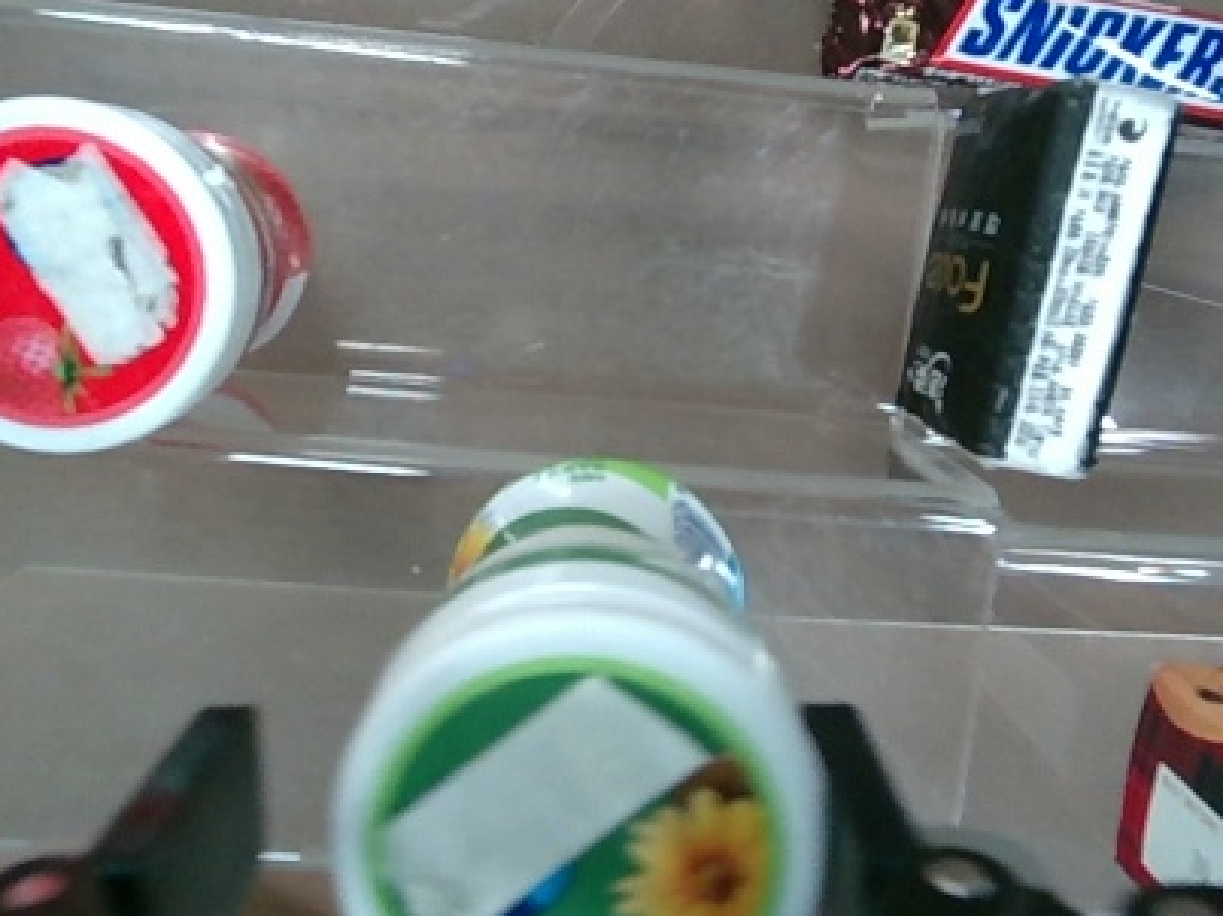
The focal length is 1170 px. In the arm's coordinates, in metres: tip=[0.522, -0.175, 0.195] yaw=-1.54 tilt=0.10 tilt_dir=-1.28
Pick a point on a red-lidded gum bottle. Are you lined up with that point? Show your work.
Red-lidded gum bottle: pixel (68, 271)
Spot straight below the gripper: (532, 742)
Offset right in the picture ≈ -0.067 m
Offset up in the picture ≈ 0.064 m
Picture right, in the arm's axes = (cos(yaw), sin(yaw)) = (cos(-1.54), sin(-1.54)) = (0.031, -1.000)
Picture up, in the arm's axes = (-sin(yaw), cos(yaw)) = (1.000, 0.031)
Move = offset right · picture right + offset up · picture up = -0.067 · (0.031, -1.000) + 0.064 · (1.000, 0.031) = (0.062, 0.069) m
New position = tip + move = (0.522, -0.175) + (0.062, 0.069) = (0.584, -0.106) m
Distance to move = √(0.062² + 0.069²) = 0.093 m
Lined up (within 0.02 m)? 0.093 ≥ 0.02, so no
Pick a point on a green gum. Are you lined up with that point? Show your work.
Green gum: pixel (578, 811)
Spot straight below the gripper: (532, 742)
Offset right in the picture ≈ 0.004 m
Offset up in the picture ≈ 0.005 m (measured parallel to the ground, though from here the point appears below the landing spot)
Picture right, in the arm's axes = (cos(yaw), sin(yaw)) = (cos(-1.54), sin(-1.54)) = (0.031, -1.000)
Picture up, in the arm's axes = (-sin(yaw), cos(yaw)) = (1.000, 0.031)
Move = offset right · picture right + offset up · picture up = 0.004 · (0.031, -1.000) + 0.005 · (1.000, 0.031) = (0.005, -0.004) m
New position = tip + move = (0.522, -0.175) + (0.005, -0.004) = (0.527, -0.179) m
Distance to move = √(0.005² + (-0.004)²) = 0.006 m
Lined up (within 0.02 m)? 0.006 < 0.02, so yes
